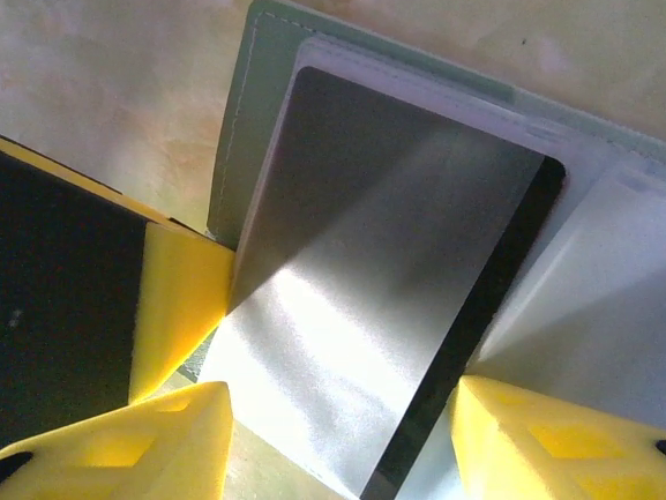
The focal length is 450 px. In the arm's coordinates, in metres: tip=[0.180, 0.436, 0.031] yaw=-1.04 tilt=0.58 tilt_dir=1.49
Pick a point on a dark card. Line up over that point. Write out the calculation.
Dark card: pixel (388, 281)
Spot straight below the gripper: (358, 383)
Gap right in the image ≈ 0.008 m
Gap up in the image ≈ 0.024 m
Image right, in the arm's axes = (cos(yaw), sin(yaw)) = (cos(-1.04), sin(-1.04)) = (0.506, -0.862)
Image up, in the arm's axes = (-sin(yaw), cos(yaw)) = (0.862, 0.506)
Move = gap right × image right + gap up × image up = 0.008 × (0.506, -0.862) + 0.024 × (0.862, 0.506) = (0.025, 0.005) m
New position = tip + move = (0.180, 0.436) + (0.025, 0.005) = (0.205, 0.441) m
Distance to move = √(0.025² + 0.005²) = 0.025 m
Lined up to begin with (within 0.02 m)? 0.025 ≥ 0.02, so no
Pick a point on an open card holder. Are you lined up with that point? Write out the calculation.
Open card holder: pixel (244, 142)
Spot straight below the gripper: (358, 383)
Gap right in the image ≈ -0.033 m
Gap up in the image ≈ 0.054 m
Image right, in the arm's axes = (cos(yaw), sin(yaw)) = (cos(-1.04), sin(-1.04)) = (0.506, -0.862)
Image up, in the arm's axes = (-sin(yaw), cos(yaw)) = (0.862, 0.506)
Move = gap right × image right + gap up × image up = -0.033 × (0.506, -0.862) + 0.054 × (0.862, 0.506) = (0.030, 0.056) m
New position = tip + move = (0.180, 0.436) + (0.030, 0.056) = (0.210, 0.492) m
Distance to move = √(0.030² + 0.056²) = 0.064 m
Lined up (within 0.02 m)? 0.064 ≥ 0.02, so no
